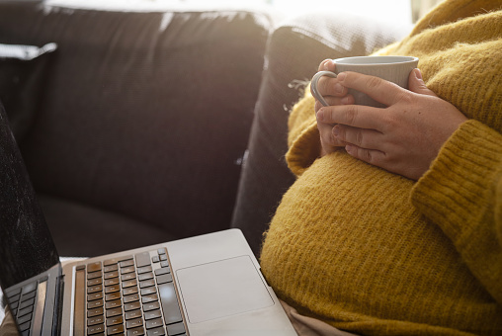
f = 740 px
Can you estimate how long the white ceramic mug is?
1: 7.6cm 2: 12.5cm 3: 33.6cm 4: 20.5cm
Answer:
2
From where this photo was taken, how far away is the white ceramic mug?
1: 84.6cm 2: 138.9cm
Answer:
1
